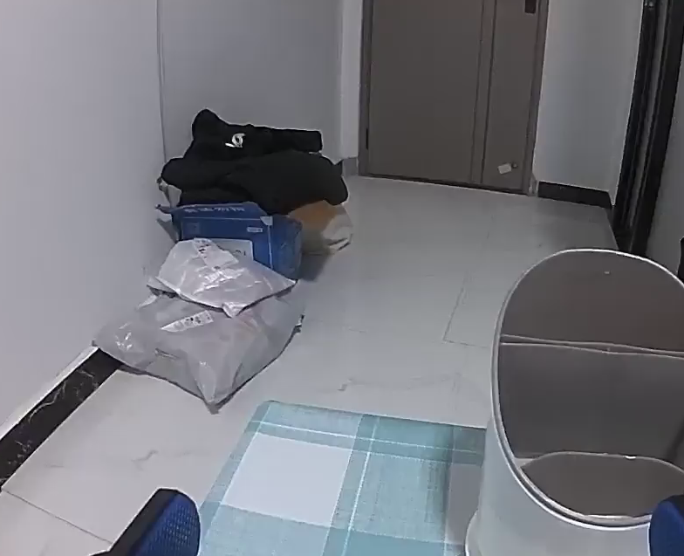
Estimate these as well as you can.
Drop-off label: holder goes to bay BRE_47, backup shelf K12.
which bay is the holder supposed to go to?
The holder goes to bay BRE_47.
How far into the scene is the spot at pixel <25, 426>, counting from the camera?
93.1 cm.
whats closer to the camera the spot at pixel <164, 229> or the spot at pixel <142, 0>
The spot at pixel <142, 0>.
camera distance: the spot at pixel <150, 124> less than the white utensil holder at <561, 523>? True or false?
False.
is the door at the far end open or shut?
Shut
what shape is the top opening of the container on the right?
It's a slanted oval.
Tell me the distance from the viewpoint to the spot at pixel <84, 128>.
104.0 cm.
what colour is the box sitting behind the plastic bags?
Blue
